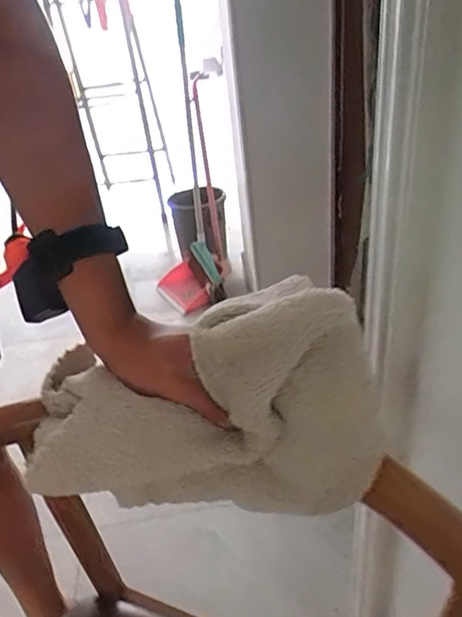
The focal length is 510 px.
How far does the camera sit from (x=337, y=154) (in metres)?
1.29

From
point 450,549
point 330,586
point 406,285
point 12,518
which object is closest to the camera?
point 450,549

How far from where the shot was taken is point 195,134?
1700 mm

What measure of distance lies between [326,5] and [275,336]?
3.825 ft

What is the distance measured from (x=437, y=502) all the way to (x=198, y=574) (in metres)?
0.89

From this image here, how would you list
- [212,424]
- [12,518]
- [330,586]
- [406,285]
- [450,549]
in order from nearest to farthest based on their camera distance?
[450,549] < [212,424] < [406,285] < [12,518] < [330,586]

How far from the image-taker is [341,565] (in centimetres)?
93.4

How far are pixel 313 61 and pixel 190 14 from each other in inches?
19.82

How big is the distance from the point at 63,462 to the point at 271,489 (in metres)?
0.13

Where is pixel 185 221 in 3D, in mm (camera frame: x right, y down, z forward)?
(-172, -330, 1941)

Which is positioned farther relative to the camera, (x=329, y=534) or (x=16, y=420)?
(x=329, y=534)

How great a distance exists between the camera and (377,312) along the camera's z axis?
1.418 feet

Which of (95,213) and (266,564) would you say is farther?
(266,564)

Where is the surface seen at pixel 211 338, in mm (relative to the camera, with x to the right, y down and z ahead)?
(-12, 18, 302)

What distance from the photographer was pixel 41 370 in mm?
1568

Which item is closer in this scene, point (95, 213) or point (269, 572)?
point (95, 213)

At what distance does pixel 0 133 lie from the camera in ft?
1.25

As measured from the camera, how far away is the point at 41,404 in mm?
393

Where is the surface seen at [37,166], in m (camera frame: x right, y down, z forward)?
(-0.146, -0.107, 0.389)

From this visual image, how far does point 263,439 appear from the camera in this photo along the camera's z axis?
0.30 metres

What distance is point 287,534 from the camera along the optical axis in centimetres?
100.6

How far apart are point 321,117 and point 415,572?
111.1cm

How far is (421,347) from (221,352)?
20.6 cm
